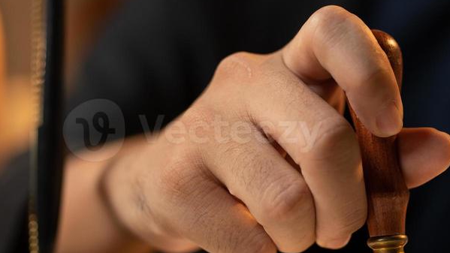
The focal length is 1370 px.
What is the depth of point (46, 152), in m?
0.48
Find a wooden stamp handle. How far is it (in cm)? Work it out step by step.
Position in the image: (385, 161)
Opposite edges: (380, 31), (385, 234)
Size in the image = sqrt((385 - 380)^2 + (234 - 31)^2) = 203 px
Actual size ≈ 6.1 cm
Depth = focal length * actual size / size in the image = 1370 * 6.1 / 203 = 41.2 cm
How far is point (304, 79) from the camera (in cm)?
41.7
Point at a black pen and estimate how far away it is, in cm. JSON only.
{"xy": [51, 79], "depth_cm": 48.0}
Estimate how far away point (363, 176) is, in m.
0.41
